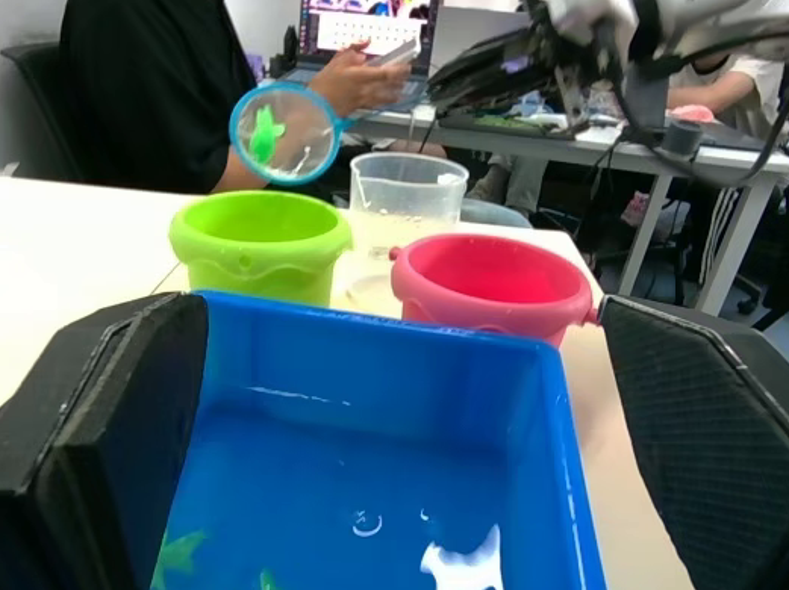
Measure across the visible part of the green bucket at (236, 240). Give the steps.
Physical size ~ 10.3 cm
Endpoints: (170, 232), (339, 254)
Size in the image = sqrt((339 - 170)**2 + (254 - 232)**2) = 170 px
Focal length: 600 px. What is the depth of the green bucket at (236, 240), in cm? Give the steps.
Depth = focal length * physical size / size in the image = 600 * 10.3 / 170 = 36.4 cm
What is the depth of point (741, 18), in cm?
33.8
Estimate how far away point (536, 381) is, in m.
0.279
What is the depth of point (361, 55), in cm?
95.0
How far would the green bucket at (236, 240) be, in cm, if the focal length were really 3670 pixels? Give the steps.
Depth = focal length * physical size / size in the image = 3670 * 10.3 / 170 = 222.4 cm
